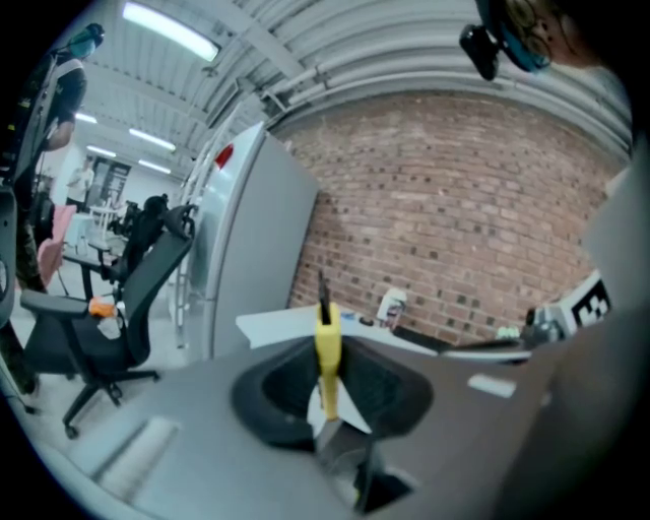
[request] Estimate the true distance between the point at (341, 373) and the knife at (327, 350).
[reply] 2.8 cm
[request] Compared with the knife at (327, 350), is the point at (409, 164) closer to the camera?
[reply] no
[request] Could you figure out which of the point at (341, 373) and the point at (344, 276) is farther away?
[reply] the point at (344, 276)
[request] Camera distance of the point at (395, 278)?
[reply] 72.8 cm
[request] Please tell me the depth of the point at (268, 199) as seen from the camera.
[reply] 69.1 cm
